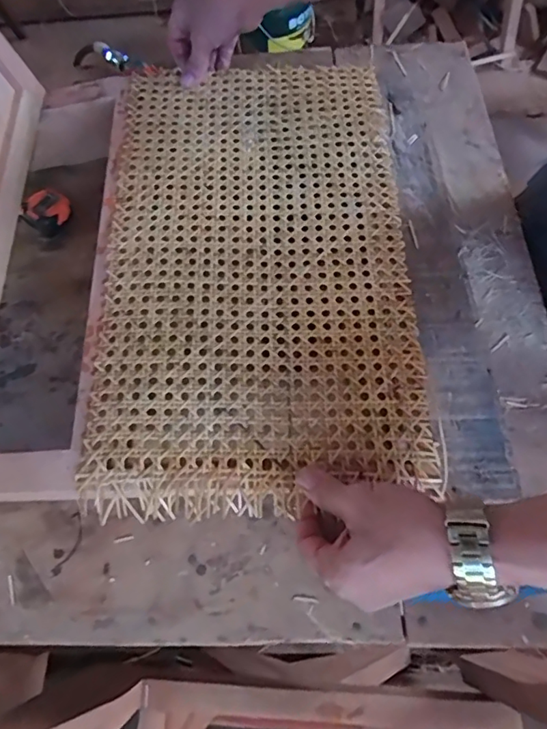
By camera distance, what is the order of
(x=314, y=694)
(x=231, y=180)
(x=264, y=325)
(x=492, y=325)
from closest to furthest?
(x=264, y=325) → (x=231, y=180) → (x=492, y=325) → (x=314, y=694)

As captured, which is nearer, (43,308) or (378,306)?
(378,306)

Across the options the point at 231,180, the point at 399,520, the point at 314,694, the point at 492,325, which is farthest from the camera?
the point at 314,694

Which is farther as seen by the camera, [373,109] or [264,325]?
[373,109]

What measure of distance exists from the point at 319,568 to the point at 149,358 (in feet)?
0.70

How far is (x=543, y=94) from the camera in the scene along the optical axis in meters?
1.62

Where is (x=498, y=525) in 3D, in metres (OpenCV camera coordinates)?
(0.134, 0.095, 0.320)

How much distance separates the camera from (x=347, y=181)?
511 mm

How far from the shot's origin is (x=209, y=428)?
0.42m

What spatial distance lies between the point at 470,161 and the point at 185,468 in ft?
1.81

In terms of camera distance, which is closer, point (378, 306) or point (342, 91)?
point (378, 306)

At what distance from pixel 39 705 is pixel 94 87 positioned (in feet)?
2.24

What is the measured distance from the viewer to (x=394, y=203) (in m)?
0.51

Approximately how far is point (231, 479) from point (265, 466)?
0.095 feet

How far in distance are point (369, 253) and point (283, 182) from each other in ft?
0.40

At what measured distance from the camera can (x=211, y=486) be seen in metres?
0.41

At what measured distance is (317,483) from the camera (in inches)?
16.11

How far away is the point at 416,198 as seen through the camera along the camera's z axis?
56.1 cm

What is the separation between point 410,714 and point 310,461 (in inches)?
17.96

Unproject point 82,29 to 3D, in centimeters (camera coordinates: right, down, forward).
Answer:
(-67.2, -118.2, 159.1)

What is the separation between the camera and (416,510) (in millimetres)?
334

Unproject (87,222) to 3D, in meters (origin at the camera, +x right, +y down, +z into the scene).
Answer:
(-0.248, -0.190, 0.634)

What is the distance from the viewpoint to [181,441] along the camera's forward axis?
41.8 cm
